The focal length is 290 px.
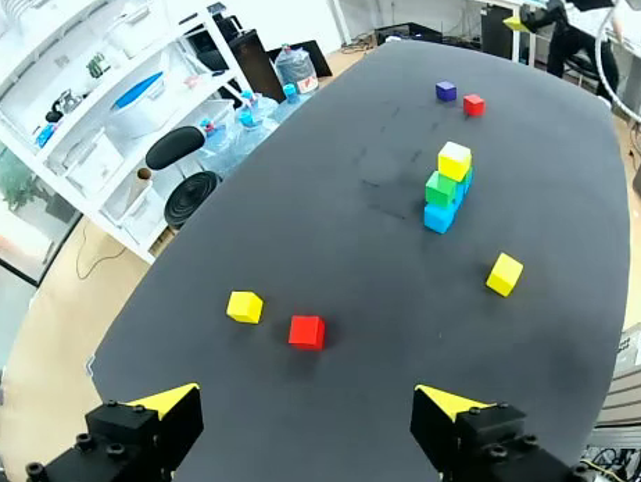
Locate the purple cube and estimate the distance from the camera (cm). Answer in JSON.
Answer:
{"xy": [444, 90], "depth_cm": 48.5}

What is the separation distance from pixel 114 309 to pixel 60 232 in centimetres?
178.7

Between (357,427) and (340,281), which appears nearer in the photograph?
(357,427)

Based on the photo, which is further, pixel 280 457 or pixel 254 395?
pixel 254 395

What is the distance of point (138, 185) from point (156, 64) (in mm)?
851

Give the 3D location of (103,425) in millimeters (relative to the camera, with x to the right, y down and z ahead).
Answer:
(-61, 49, 52)

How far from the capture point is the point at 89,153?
101.7cm

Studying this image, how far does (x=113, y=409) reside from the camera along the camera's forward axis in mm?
60

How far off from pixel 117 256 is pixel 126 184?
61.1cm

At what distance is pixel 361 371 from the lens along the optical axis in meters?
0.284

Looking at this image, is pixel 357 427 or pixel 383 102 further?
pixel 383 102

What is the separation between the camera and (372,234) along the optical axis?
37.5cm

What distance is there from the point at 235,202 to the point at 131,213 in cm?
121.5

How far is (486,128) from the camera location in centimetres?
43.6

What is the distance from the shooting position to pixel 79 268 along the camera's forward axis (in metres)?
1.882

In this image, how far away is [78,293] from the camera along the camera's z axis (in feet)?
5.629

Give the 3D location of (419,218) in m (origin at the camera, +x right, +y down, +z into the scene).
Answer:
(0.130, -0.032, 0.370)

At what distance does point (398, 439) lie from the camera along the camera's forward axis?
233 millimetres
